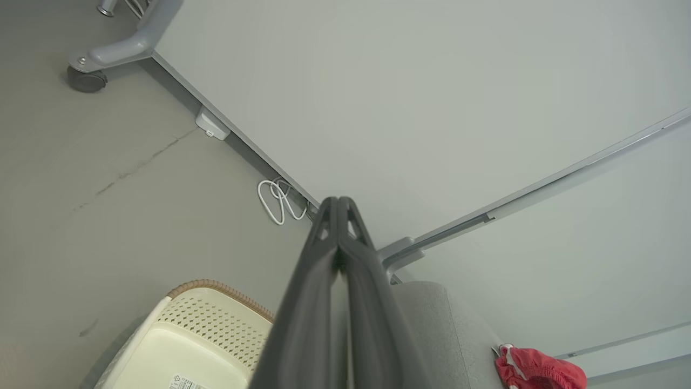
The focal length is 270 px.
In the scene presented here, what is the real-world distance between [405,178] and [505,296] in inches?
29.08

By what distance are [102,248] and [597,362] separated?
77.30 inches

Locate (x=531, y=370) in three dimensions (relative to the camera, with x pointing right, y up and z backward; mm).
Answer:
(363, -359, -494)

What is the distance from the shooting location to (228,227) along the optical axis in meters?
0.649

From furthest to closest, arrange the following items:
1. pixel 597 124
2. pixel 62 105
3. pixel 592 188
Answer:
1. pixel 592 188
2. pixel 597 124
3. pixel 62 105

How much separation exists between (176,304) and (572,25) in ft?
3.034

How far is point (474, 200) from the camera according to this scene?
2.697 feet

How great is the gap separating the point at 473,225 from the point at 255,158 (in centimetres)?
75.5

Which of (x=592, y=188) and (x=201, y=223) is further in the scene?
(x=592, y=188)

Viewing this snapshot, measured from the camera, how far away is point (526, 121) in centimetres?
66.8

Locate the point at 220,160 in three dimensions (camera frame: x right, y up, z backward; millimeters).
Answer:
(-351, 74, -738)

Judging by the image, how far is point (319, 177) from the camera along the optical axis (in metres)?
0.821

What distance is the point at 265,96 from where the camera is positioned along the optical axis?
686 millimetres

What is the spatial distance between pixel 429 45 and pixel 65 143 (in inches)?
29.61

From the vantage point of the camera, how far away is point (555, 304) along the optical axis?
42.51 inches

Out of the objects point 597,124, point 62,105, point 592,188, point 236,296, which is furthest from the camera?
point 592,188

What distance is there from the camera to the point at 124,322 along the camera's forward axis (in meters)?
0.402

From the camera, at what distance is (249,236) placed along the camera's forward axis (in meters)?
0.684

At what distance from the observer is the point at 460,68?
0.610 metres

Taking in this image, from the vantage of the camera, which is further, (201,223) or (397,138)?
(397,138)

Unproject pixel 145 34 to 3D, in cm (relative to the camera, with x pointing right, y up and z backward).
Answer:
(-47.1, 35.8, -59.7)

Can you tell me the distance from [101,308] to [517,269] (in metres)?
1.193

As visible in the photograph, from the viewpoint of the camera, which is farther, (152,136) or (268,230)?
(268,230)
